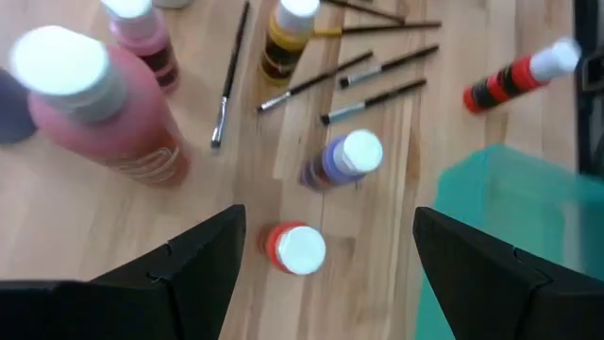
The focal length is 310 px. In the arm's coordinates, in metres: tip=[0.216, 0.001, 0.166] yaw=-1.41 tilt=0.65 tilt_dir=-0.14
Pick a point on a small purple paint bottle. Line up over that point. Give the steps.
Small purple paint bottle: pixel (349, 159)
Spot straight below the gripper: (295, 237)
Gap right in the image ≈ 0.034 m
Gap up in the image ≈ 0.049 m
Image right, in the arm's axes = (cos(yaw), sin(yaw)) = (cos(-1.41), sin(-1.41)) = (0.160, -0.987)
Image up, in the arm's axes = (-sin(yaw), cos(yaw)) = (0.987, 0.160)
Move = gap right · image right + gap up · image up = 0.034 · (0.160, -0.987) + 0.049 · (0.987, 0.160) = (0.054, -0.026) m
Goal = tip + move = (0.216, 0.001) + (0.054, -0.026) = (0.270, -0.025) m
Distance to move = √(0.054² + (-0.026)²) = 0.060 m
Lined up before the move (within 0.02 m)? 0.060 ≥ 0.02, so no
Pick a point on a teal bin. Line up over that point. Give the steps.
Teal bin: pixel (529, 202)
Spot straight below the gripper: (295, 237)
Gap right in the image ≈ 0.292 m
Gap up in the image ≈ 0.047 m
Image right, in the arm's axes = (cos(yaw), sin(yaw)) = (cos(-1.41), sin(-1.41)) = (0.160, -0.987)
Image up, in the arm's axes = (-sin(yaw), cos(yaw)) = (0.987, 0.160)
Move = gap right · image right + gap up · image up = 0.292 · (0.160, -0.987) + 0.047 · (0.987, 0.160) = (0.093, -0.281) m
Goal = tip + move = (0.216, 0.001) + (0.093, -0.281) = (0.309, -0.280) m
Distance to move = √(0.093² + (-0.281)²) = 0.296 m
Lined up before the move (within 0.02 m)? 0.296 ≥ 0.02, so no
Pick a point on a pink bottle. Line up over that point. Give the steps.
Pink bottle: pixel (99, 109)
Spot straight below the gripper: (295, 237)
Gap right in the image ≈ -0.086 m
Gap up in the image ≈ 0.043 m
Image right, in the arm's axes = (cos(yaw), sin(yaw)) = (cos(-1.41), sin(-1.41)) = (0.160, -0.987)
Image up, in the arm's axes = (-sin(yaw), cos(yaw)) = (0.987, 0.160)
Move = gap right · image right + gap up · image up = -0.086 · (0.160, -0.987) + 0.043 · (0.987, 0.160) = (0.029, 0.092) m
Goal = tip + move = (0.216, 0.001) + (0.029, 0.092) = (0.245, 0.093) m
Distance to move = √(0.029² + 0.092²) = 0.096 m
Lined up before the move (within 0.02 m)? 0.096 ≥ 0.02, so no
